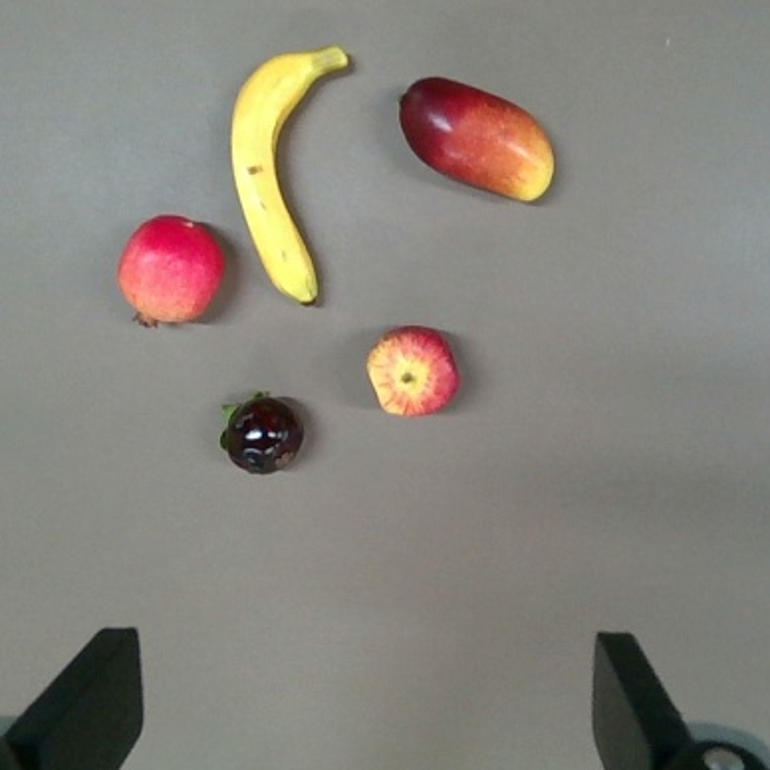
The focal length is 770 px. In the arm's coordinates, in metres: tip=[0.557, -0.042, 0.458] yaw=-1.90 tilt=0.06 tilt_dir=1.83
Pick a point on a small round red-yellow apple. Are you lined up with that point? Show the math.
Small round red-yellow apple: pixel (411, 364)
Going straight down, the gripper lands at: (427, 401)
Error right in the image ~ -0.011 m
Error up in the image ~ 0.028 m
Image right, in the arm's axes = (cos(yaw), sin(yaw)) = (cos(-1.90), sin(-1.90)) = (-0.323, -0.946)
Image up, in the arm's axes = (-sin(yaw), cos(yaw)) = (0.946, -0.323)
Move = error right * image right + error up * image up = -0.011 * (-0.323, -0.946) + 0.028 * (0.946, -0.323) = (0.030, 0.001) m
Target = tip + move = (0.557, -0.042) + (0.030, 0.001) = (0.587, -0.041) m
Length of the move = sqrt(0.030**2 + 0.001**2) = 0.030 m
Lined up (within 0.02 m)? 0.030 >= 0.02, so no
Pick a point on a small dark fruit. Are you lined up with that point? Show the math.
Small dark fruit: pixel (260, 437)
Going straight down, the gripper lands at: (427, 401)
Error right in the image ~ -0.128 m
Error up in the image ~ -0.029 m
Image right, in the arm's axes = (cos(yaw), sin(yaw)) = (cos(-1.90), sin(-1.90)) = (-0.323, -0.946)
Image up, in the arm's axes = (-sin(yaw), cos(yaw)) = (0.946, -0.323)
Move = error right * image right + error up * image up = -0.128 * (-0.323, -0.946) + (-0.029) * (0.946, -0.323) = (0.014, 0.130) m
Target = tip + move = (0.557, -0.042) + (0.014, 0.130) = (0.571, 0.088) m
Length of the move = sqrt(0.014**2 + 0.130**2) = 0.131 m
Lined up (within 0.02 m)? 0.131 >= 0.02, so no
